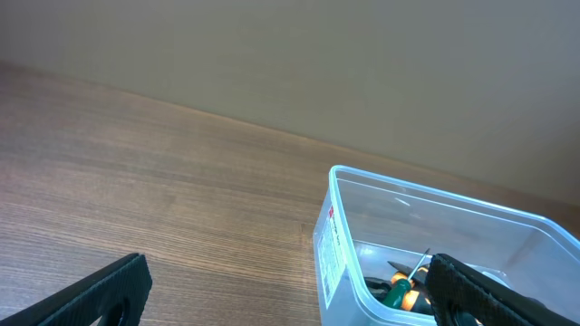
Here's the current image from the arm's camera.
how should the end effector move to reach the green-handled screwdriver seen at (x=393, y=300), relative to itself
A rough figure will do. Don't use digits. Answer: Right by one hundred three millimetres, then down by one hundred eighty millimetres, then forward by one hundred thirty-three millimetres
